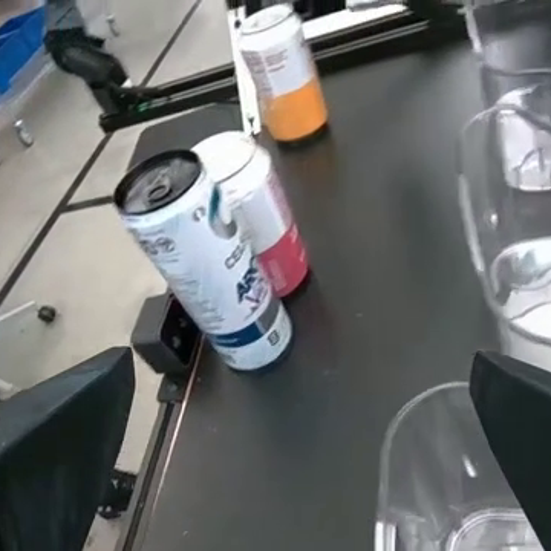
Question: By how much should the gripper move forward to bring its tips level with the orange can at (279, 69)? Reply in plain English.
Answer: About 42.6 cm.

Question: From the camera's perspective on the wrist, up or down to point at the orange can at (279, 69)? Reply in plain English.
Answer: Shift up.

